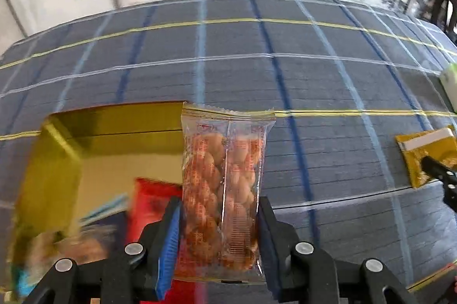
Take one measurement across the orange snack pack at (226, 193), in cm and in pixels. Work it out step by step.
Actual size ≈ 3.5 cm
Opposite edges: (182, 190), (258, 196)
Size in pixels = √((258 − 182)² + (196 − 190)²) = 76 px
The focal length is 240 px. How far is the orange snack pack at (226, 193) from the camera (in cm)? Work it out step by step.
Depth = focal length × actual size / size in pixels = 240 × 3.5 / 76 = 11.1 cm
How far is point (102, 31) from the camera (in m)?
0.393
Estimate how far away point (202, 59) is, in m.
0.321
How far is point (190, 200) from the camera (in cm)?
10.4
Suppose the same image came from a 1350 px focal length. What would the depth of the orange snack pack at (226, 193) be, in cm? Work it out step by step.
Depth = focal length × actual size / size in pixels = 1350 × 3.5 / 76 = 62.2 cm
